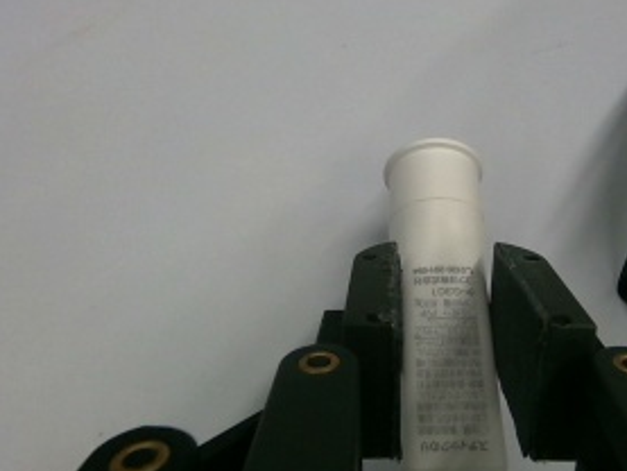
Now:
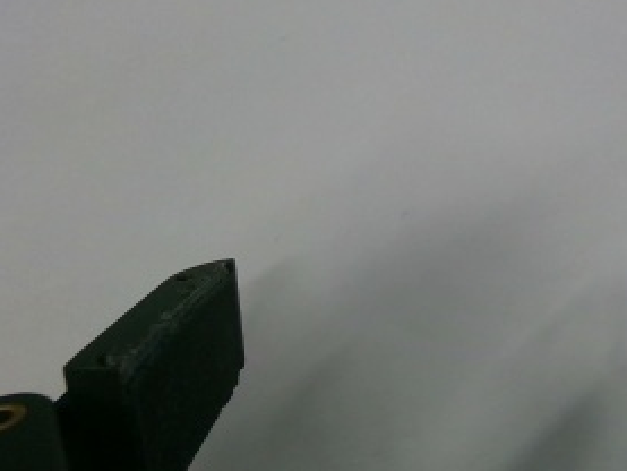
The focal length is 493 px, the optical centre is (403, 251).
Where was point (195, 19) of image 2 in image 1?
out of view
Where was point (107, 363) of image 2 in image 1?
on the gripper
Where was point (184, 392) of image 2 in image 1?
on the gripper
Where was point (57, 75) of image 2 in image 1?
out of view
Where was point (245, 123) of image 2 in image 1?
out of view
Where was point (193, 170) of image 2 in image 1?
out of view
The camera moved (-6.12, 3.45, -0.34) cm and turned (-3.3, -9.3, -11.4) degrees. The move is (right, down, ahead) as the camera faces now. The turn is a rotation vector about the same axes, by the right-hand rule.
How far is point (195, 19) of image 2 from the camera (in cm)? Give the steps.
Match in image 1: out of view, so can't triangulate
Estimated depth: about 17.9 cm
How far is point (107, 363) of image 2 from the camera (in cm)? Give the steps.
Match in image 1: it moves with the camera, so can't triangulate
Estimated depth: about 6.1 cm
